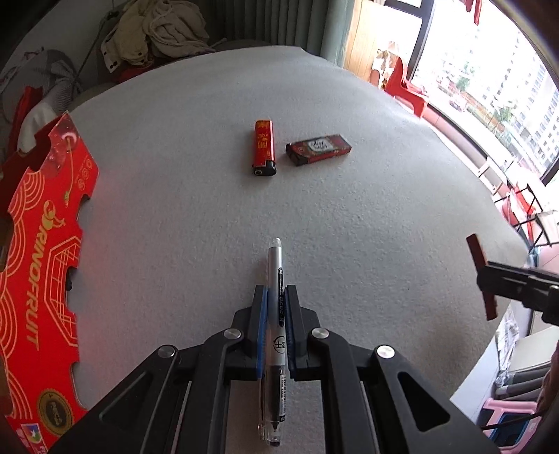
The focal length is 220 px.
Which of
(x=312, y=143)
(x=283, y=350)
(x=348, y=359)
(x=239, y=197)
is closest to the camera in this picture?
(x=348, y=359)

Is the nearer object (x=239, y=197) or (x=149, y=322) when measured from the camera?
(x=149, y=322)

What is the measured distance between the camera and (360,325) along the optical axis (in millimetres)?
121

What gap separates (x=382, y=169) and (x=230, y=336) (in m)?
0.203

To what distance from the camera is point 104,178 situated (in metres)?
0.168

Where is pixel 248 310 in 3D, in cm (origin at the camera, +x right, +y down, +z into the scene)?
(-1.3, 3.6, 10.1)

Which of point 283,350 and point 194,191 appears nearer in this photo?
point 283,350

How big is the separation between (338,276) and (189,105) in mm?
277

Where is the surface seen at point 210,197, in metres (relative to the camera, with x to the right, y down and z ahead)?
(-0.049, -0.032, 0.160)

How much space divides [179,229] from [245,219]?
4.9cm

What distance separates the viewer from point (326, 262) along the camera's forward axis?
0.140m

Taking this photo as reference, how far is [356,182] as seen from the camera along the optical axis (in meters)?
0.178

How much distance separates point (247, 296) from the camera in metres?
0.127

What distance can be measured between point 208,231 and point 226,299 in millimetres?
50

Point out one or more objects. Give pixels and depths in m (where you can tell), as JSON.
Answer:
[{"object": "red printed carton", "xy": [38, 279]}, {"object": "red lighter", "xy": [264, 148], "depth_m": 0.178}, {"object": "small dark red box", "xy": [318, 148], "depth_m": 0.183}, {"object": "grey cloth", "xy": [367, 227], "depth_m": 0.156}]

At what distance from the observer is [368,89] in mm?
310

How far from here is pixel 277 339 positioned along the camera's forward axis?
108 millimetres

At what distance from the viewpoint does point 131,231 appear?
0.465 ft
